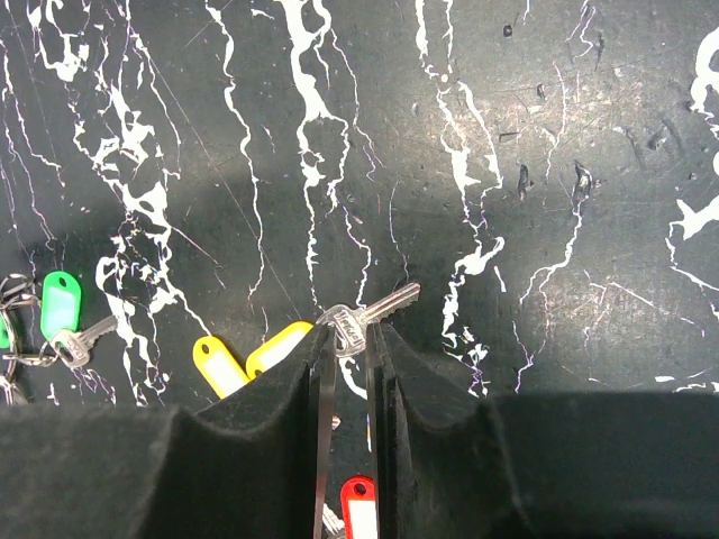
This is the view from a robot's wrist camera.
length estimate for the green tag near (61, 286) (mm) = 35
